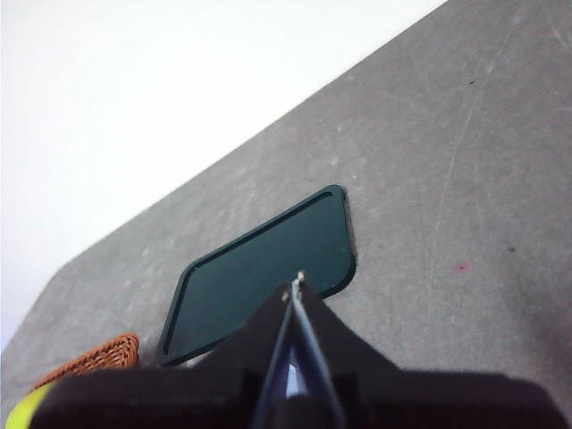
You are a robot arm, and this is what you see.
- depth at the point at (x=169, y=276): 0.613 meters
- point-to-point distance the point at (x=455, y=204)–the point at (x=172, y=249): 0.473 meters
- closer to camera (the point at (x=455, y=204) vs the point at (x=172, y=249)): the point at (x=455, y=204)
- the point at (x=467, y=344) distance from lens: 0.265 meters
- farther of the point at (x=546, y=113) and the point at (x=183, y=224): the point at (x=183, y=224)
